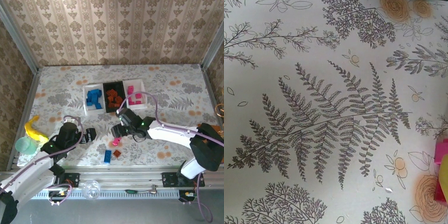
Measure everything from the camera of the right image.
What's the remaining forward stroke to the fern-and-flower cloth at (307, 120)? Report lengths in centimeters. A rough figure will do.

8 cm.

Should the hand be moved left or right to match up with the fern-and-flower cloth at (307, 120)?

Left.

